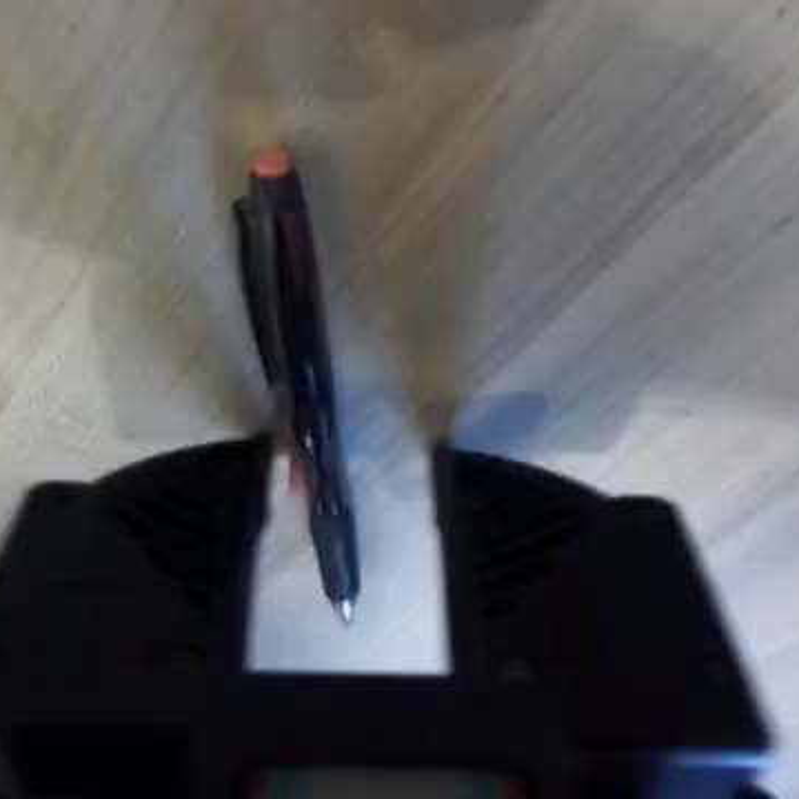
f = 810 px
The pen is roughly 15 millimeters across.
